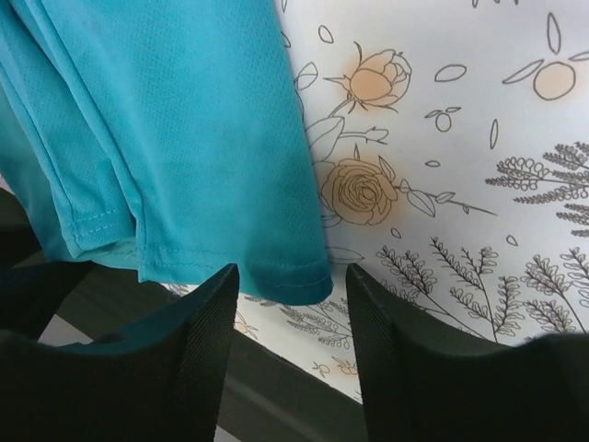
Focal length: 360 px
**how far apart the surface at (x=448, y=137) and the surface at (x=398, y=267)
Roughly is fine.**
2in

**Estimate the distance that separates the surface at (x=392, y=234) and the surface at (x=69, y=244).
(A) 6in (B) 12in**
(A)

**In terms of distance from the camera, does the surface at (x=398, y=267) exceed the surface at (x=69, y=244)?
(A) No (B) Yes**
(A)

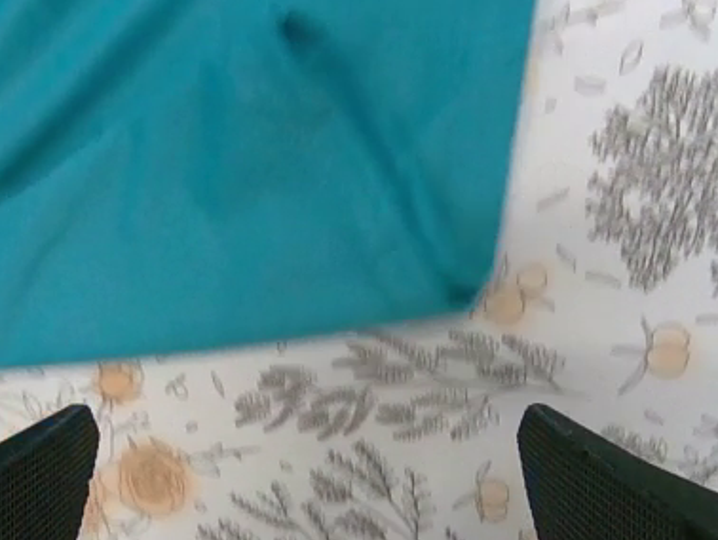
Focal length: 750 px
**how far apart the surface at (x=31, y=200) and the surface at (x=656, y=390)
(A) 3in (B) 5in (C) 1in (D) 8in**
(D)

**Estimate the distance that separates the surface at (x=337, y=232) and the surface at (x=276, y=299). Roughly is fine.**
1in

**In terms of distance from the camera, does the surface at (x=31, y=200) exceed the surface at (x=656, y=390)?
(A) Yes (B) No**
(A)

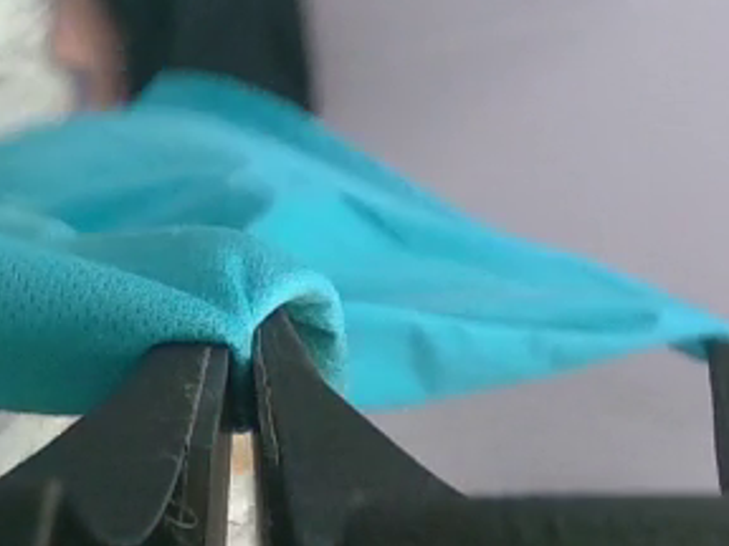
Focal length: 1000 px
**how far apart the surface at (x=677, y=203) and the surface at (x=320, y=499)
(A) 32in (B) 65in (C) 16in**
(A)

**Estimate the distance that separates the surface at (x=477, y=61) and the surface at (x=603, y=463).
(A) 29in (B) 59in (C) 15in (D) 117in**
(C)

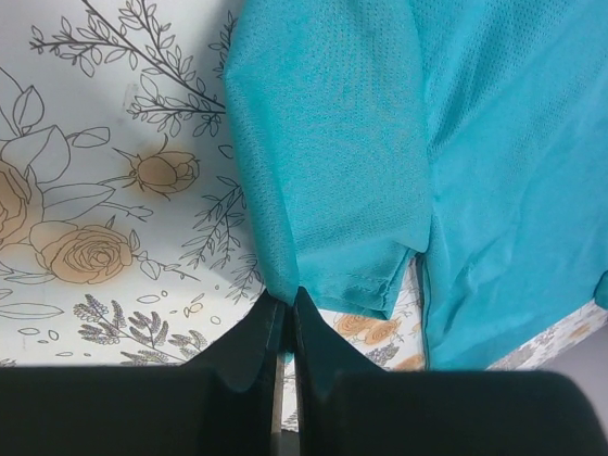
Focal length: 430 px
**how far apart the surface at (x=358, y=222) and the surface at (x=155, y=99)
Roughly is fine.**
4in

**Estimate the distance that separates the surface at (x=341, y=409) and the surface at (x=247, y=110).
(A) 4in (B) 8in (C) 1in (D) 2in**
(A)

